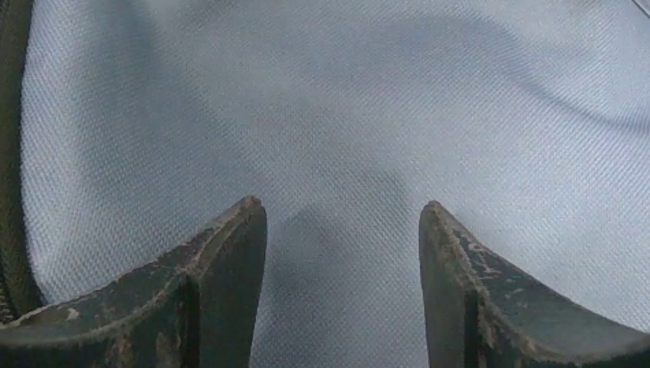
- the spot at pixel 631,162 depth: 18 centimetres
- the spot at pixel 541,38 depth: 18 centimetres
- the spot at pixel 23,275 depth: 14 centimetres
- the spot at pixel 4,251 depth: 14 centimetres
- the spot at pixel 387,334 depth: 16 centimetres
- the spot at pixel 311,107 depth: 17 centimetres
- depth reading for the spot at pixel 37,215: 14 centimetres
